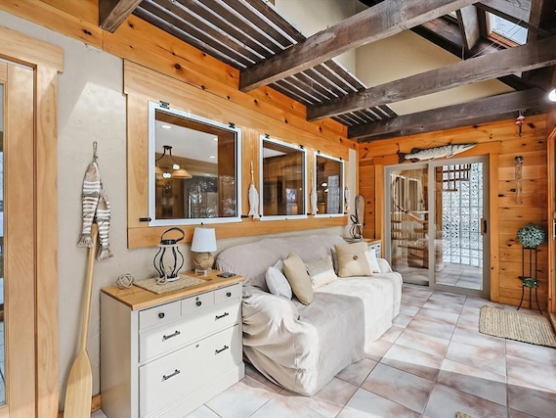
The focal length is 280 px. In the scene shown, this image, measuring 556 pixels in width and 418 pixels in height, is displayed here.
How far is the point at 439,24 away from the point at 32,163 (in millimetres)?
4371

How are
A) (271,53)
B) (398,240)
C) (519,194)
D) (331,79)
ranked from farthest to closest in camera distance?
(398,240)
(519,194)
(331,79)
(271,53)

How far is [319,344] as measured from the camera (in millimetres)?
2079

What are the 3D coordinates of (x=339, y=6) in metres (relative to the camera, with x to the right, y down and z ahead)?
(0.86, -2.84, 3.97)

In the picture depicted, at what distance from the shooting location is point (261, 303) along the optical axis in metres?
2.20

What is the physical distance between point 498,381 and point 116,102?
3.59 m

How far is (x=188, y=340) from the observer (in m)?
1.87

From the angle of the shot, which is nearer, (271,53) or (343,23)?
(343,23)

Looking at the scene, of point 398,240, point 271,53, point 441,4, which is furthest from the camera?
point 398,240

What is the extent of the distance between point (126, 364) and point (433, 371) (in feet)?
7.59

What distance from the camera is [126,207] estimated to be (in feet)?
6.78

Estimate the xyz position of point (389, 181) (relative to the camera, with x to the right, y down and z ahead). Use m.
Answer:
(2.07, -0.51, 5.30)

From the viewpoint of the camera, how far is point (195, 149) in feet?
8.37

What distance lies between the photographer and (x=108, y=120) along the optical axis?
78.0 inches

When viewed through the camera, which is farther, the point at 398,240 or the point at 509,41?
the point at 398,240

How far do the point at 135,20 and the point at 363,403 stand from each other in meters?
3.22

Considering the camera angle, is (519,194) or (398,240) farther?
(398,240)

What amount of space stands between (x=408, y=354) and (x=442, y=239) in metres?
2.81

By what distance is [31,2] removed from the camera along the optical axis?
1.65 m

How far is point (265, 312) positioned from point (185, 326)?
1.98ft

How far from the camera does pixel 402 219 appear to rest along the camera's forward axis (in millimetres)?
5187

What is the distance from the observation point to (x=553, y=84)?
120 inches

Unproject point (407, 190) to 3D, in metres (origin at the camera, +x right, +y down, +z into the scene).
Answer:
(2.34, -0.33, 5.13)
